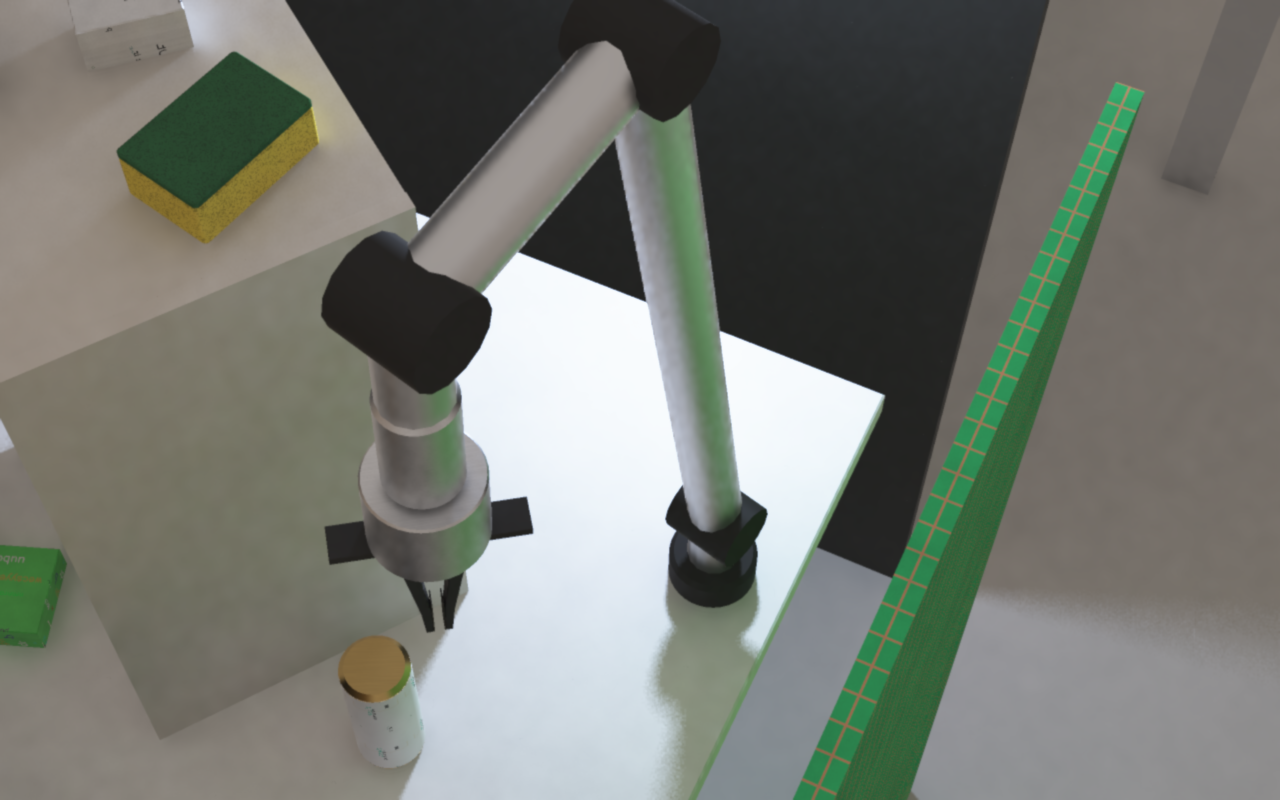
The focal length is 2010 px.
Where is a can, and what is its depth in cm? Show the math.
Location: (382, 701)
Edges: (348, 710), (417, 693)
Size in pixels = √((417 − 348)² + (710 − 693)²) = 71 px
Actual size ≈ 5.2 cm
Distance = focal length × actual size ÷ size in pixels = 2010 × 5.2 ÷ 71 = 147.2 cm
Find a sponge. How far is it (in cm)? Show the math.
Location: (219, 146)
Edges: (151, 206), (286, 84)
Size in pixels = √((286 − 151)² + (206 − 84)²) = 182 px
Actual size ≈ 10.8 cm
Distance = focal length × actual size ÷ size in pixels = 2010 × 10.8 ÷ 182 = 119.3 cm
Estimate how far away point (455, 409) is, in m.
1.01
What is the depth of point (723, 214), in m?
2.10
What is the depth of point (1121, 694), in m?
2.47
